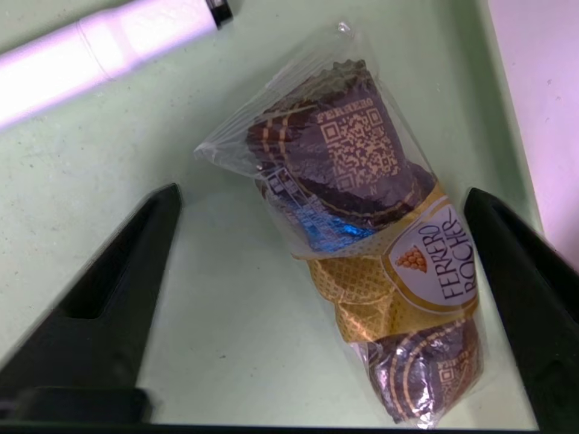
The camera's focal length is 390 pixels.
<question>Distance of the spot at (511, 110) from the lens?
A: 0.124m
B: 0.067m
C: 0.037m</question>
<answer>A: 0.124m</answer>
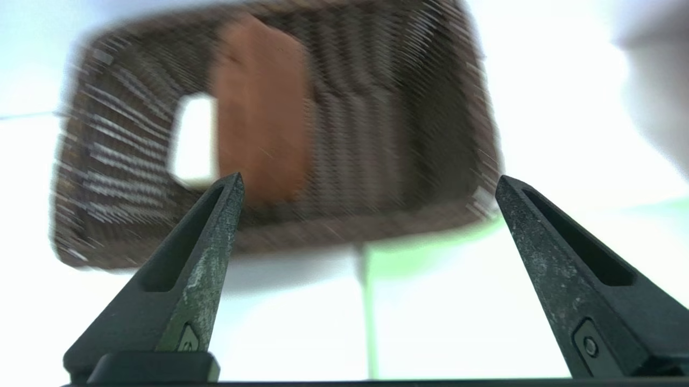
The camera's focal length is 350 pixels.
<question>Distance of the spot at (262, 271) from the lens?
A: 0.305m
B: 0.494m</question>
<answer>A: 0.305m</answer>
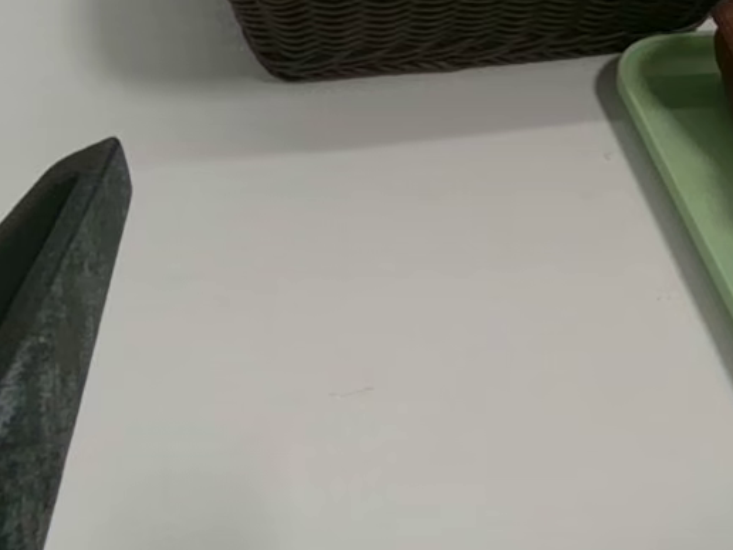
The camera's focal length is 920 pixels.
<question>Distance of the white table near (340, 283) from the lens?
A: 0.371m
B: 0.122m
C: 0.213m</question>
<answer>A: 0.371m</answer>
